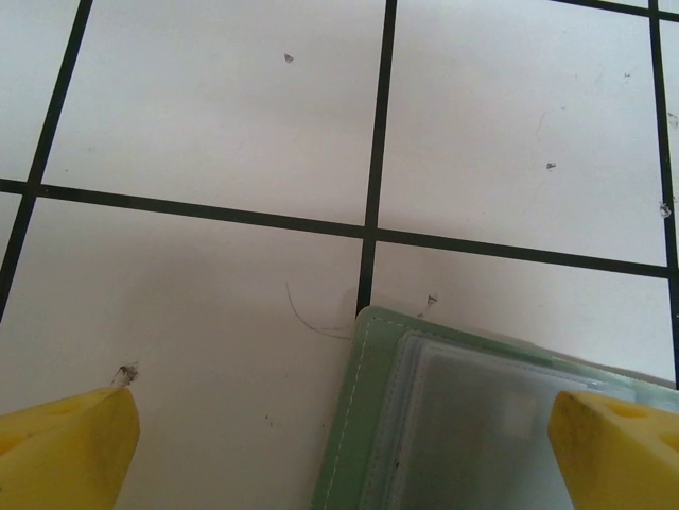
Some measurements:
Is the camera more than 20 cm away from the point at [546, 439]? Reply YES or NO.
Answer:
NO
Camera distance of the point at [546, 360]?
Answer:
12.4 cm
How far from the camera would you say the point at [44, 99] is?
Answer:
12.7 cm
